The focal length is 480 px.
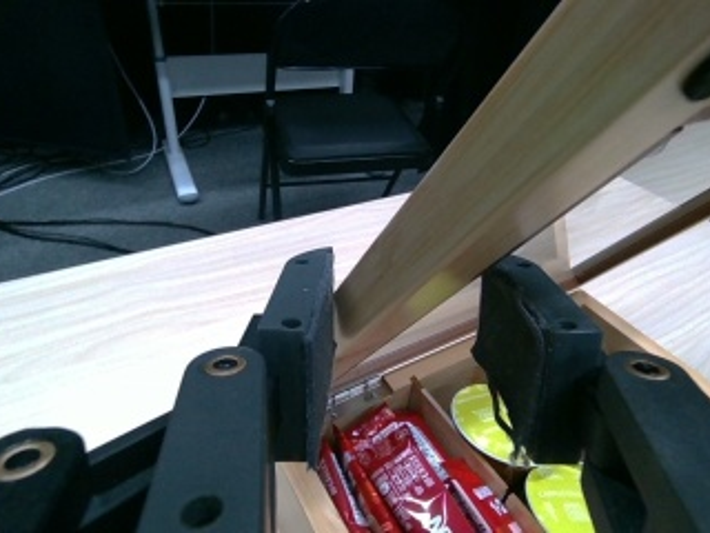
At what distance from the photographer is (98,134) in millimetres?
1647

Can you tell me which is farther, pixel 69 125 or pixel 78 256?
pixel 69 125

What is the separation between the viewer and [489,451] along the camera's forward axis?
21.4cm

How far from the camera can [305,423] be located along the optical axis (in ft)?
0.259

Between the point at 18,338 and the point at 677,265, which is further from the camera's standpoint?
the point at 677,265

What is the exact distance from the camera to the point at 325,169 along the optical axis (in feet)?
3.826

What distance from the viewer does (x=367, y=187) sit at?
1.851 metres

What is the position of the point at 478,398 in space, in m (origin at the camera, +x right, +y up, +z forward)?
(0.063, -0.067, 0.242)

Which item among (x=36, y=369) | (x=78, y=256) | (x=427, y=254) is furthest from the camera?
(x=78, y=256)

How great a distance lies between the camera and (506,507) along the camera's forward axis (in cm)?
20.0

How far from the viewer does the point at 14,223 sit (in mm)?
1542

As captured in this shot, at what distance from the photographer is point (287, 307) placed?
82 millimetres

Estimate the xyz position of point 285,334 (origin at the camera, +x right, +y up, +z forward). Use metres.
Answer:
(-0.011, -0.011, 0.075)

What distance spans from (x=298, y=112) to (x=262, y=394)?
1.351 m

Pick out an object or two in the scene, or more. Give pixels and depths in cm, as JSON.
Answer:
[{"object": "lid", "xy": [520, 167], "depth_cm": 6.3}]

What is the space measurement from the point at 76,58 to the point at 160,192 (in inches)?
19.13

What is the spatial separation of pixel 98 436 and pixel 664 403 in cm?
31.4

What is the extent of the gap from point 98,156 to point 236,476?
215.1cm
